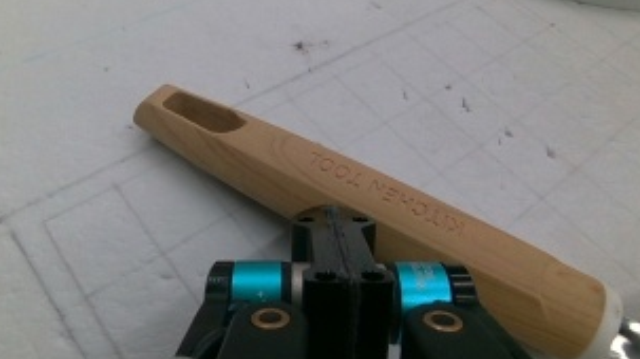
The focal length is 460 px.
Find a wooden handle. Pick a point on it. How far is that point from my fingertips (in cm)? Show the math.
Where the fingertips would meet: at (324, 254), depth ≈ 11.4 cm
Wooden handle: at (550, 303), depth ≈ 8.7 cm
Forward = object depth − fingertip depth = 8.7 − 11.4 = -2.7 cm
Right of the fingertips ≈ 4.1 cm
Down from the fingertips ≈ 0.8 cm
Distance = √(forward² + right² + down²) = √((-2.7)² + 4.1² + 0.8²) = 5.0 cm
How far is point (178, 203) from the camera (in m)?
0.120
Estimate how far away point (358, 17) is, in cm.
17.2
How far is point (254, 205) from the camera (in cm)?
12.3
